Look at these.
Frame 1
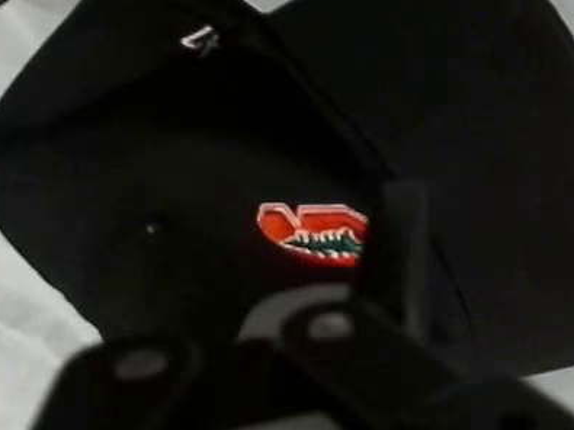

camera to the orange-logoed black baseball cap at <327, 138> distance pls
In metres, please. 0.340
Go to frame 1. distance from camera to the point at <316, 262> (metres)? 0.358
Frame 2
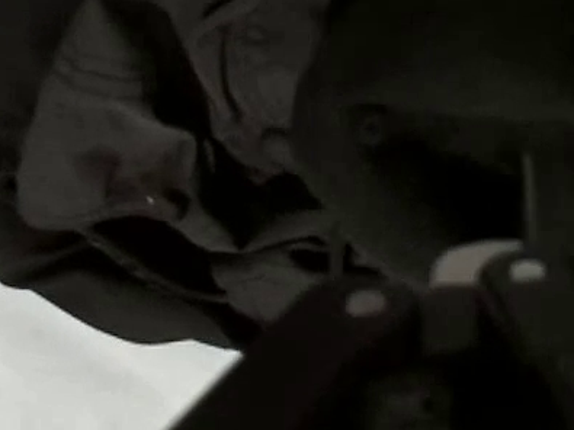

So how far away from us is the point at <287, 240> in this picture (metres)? 0.340
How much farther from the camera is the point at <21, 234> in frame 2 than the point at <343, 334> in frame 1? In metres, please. 0.295
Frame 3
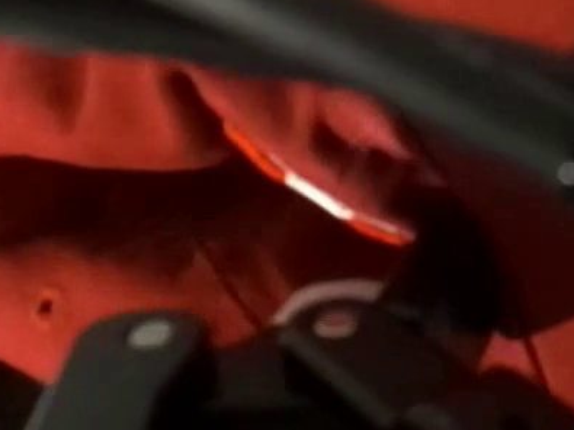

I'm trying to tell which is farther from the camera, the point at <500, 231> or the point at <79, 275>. point at <79, 275>
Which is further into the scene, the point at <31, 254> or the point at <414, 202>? point at <31, 254>
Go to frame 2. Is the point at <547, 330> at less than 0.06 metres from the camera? No
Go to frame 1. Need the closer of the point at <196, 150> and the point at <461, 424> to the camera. point at <461, 424>
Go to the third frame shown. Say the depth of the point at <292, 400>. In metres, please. 0.115
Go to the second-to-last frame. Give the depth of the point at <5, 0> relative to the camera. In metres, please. 0.361
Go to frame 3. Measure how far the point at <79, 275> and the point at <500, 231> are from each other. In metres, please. 0.077
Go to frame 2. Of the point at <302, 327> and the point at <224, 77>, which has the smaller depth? point at <302, 327>
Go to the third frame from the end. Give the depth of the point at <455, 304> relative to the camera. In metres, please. 0.345
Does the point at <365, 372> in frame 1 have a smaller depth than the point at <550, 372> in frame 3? Yes
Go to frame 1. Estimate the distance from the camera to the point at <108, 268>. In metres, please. 0.377
